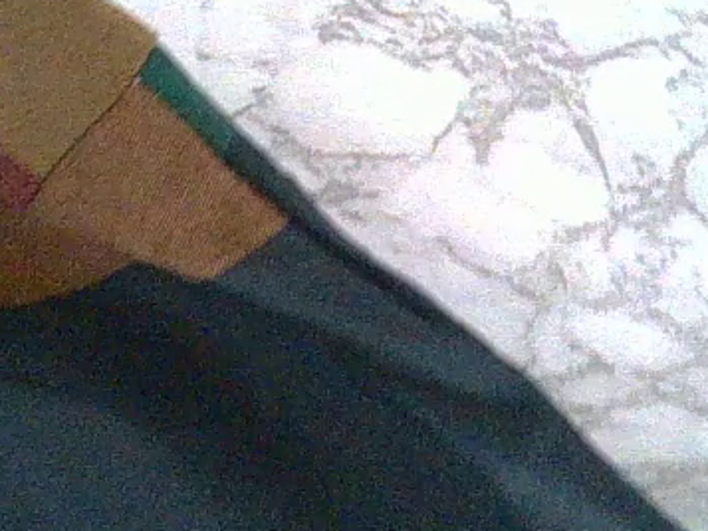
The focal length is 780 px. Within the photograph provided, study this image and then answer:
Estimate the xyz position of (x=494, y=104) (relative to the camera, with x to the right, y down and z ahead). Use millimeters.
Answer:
(29, -34, 172)

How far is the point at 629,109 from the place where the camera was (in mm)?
175

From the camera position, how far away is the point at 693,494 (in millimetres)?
176

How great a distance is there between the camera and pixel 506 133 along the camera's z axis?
0.565ft

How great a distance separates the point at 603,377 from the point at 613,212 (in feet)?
0.116

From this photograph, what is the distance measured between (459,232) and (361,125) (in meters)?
0.031

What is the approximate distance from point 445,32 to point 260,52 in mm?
39

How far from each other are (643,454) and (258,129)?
0.109m

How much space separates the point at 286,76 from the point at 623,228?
7.9 centimetres

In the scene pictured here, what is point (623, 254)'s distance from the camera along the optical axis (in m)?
0.175

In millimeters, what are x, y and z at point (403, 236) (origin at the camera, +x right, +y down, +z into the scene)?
(10, -6, 170)

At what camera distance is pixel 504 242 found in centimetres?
17.2

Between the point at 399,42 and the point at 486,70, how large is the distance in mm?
19

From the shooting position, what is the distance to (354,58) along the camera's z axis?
0.169m

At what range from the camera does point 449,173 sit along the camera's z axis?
171 mm

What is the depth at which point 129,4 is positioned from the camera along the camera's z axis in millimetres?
164

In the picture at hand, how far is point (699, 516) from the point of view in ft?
0.579

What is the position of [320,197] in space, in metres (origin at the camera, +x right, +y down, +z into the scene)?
(-0.007, -0.015, 0.169)
